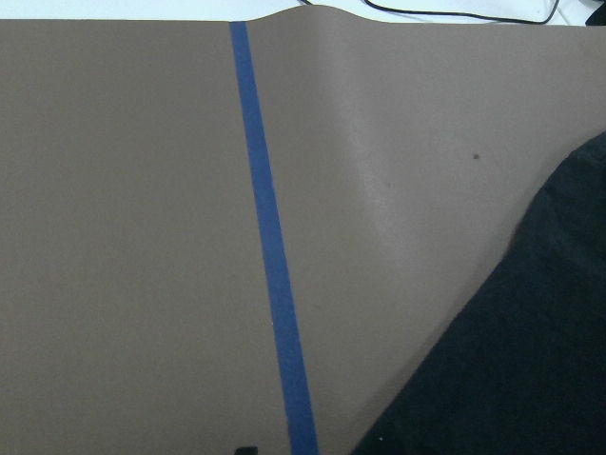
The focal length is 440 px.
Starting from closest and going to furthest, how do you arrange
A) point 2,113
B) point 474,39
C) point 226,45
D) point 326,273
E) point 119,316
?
point 119,316
point 326,273
point 2,113
point 226,45
point 474,39

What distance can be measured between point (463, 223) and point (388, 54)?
4.93 inches

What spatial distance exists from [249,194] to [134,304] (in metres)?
0.072

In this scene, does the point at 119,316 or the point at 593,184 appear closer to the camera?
the point at 119,316

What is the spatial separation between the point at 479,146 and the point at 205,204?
0.156m

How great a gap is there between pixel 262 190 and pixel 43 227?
3.82 inches

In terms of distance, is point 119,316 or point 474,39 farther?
point 474,39

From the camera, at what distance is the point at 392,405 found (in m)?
0.170

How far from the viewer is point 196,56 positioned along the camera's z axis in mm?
257

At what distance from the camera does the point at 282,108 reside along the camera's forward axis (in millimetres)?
245

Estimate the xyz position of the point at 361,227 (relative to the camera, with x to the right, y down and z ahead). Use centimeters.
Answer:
(2.8, 0.0, 21.2)

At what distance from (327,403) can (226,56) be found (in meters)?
0.198

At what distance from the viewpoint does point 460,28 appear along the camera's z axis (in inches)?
12.06

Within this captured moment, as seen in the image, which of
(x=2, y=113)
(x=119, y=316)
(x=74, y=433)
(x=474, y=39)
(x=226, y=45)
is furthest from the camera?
(x=474, y=39)

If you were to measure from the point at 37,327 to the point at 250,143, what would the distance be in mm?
126

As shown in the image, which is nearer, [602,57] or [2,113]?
[2,113]

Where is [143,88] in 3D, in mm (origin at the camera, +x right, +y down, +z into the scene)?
(-86, -75, 239)

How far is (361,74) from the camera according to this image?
26.8 cm

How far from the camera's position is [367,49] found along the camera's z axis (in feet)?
0.919

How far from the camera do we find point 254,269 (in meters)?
0.193

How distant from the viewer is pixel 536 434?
0.563ft

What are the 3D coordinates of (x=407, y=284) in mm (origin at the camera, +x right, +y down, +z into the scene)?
(47, 26, 200)

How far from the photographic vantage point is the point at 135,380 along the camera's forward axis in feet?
0.540
